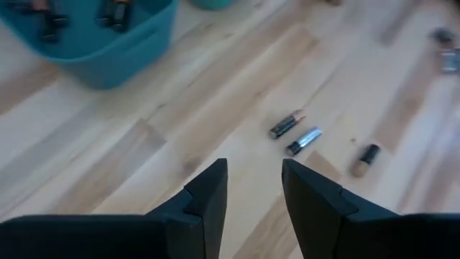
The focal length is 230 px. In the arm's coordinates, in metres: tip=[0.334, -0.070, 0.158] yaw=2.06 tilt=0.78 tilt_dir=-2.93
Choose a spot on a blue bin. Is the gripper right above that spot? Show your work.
Blue bin: pixel (103, 55)
Going straight down, the gripper lands at: (205, 202)
Offset right in the picture ≈ -0.099 m
Offset up in the picture ≈ 0.105 m
Picture right, in the arm's axes = (cos(yaw), sin(yaw)) = (cos(2.06), sin(2.06)) = (-0.470, 0.883)
Picture up, in the arm's axes = (-sin(yaw), cos(yaw)) = (-0.883, -0.470)
Move = offset right * picture right + offset up * picture up = -0.099 * (-0.470, 0.883) + 0.105 * (-0.883, -0.470) = (-0.046, -0.137) m
New position = tip + move = (0.334, -0.070) + (-0.046, -0.137) = (0.288, -0.207) m
Length of the move = sqrt((-0.046)^2 + (-0.137)^2) = 0.145 m
Lined up (within 0.02 m)? 0.145 >= 0.02, so no
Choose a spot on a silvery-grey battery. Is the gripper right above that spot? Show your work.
Silvery-grey battery: pixel (313, 133)
Going straight down, the gripper lands at: (205, 202)
Offset right in the picture ≈ 0.126 m
Offset up in the picture ≈ 0.082 m
Picture right, in the arm's axes = (cos(yaw), sin(yaw)) = (cos(2.06), sin(2.06)) = (-0.470, 0.883)
Picture up, in the arm's axes = (-sin(yaw), cos(yaw)) = (-0.883, -0.470)
Move = offset right * picture right + offset up * picture up = 0.126 * (-0.470, 0.883) + 0.082 * (-0.883, -0.470) = (-0.132, 0.073) m
New position = tip + move = (0.334, -0.070) + (-0.132, 0.073) = (0.202, 0.003) m
Length of the move = sqrt((-0.132)^2 + 0.073^2) = 0.151 m
Lined up (within 0.02 m)? 0.151 >= 0.02, so no
